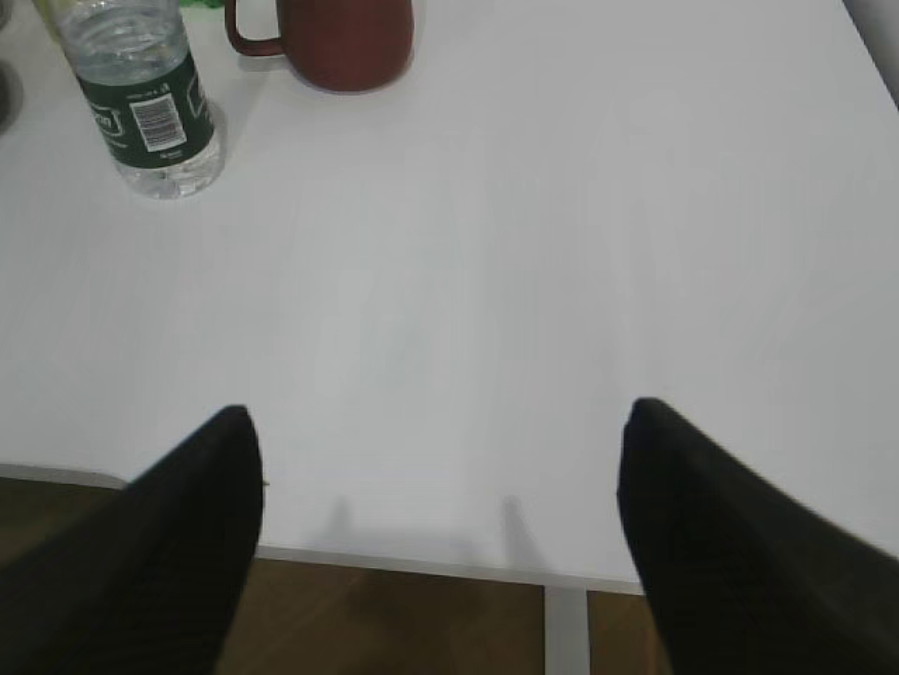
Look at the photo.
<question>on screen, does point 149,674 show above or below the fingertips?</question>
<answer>Below.</answer>
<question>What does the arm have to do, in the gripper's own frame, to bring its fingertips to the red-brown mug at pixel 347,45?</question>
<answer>Left 0.047 m, up 0.049 m and forward 0.302 m.</answer>
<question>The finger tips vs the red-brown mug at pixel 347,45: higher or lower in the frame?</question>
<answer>Lower.</answer>
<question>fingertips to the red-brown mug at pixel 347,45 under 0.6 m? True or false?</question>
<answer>True.</answer>
